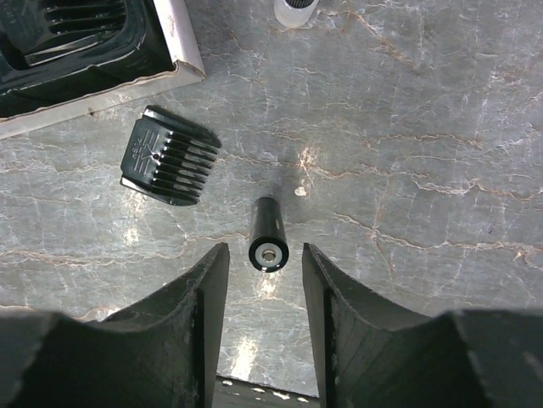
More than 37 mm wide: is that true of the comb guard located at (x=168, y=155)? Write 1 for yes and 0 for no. 1
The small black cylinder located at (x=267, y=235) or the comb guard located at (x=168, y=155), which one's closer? small black cylinder
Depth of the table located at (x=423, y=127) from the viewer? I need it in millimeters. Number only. 200
